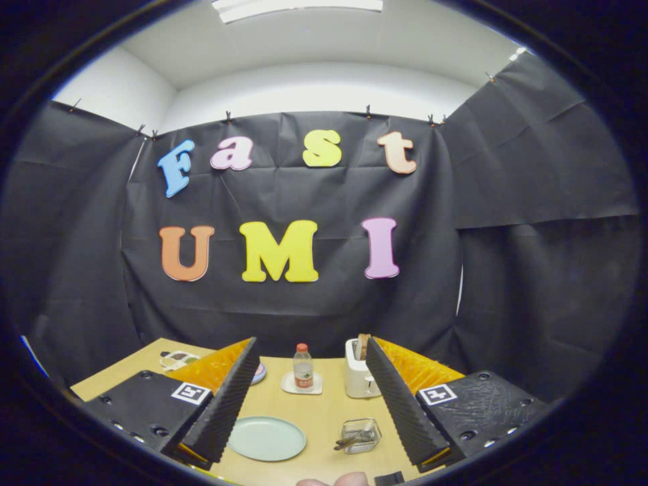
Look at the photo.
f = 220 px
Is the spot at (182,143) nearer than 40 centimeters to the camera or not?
No.
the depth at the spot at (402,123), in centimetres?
About 98.0 centimeters.
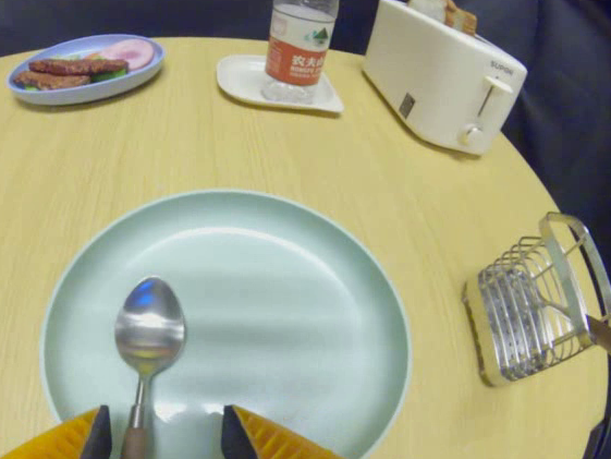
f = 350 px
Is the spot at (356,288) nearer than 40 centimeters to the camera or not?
Yes.
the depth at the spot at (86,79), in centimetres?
About 30.0 centimeters.
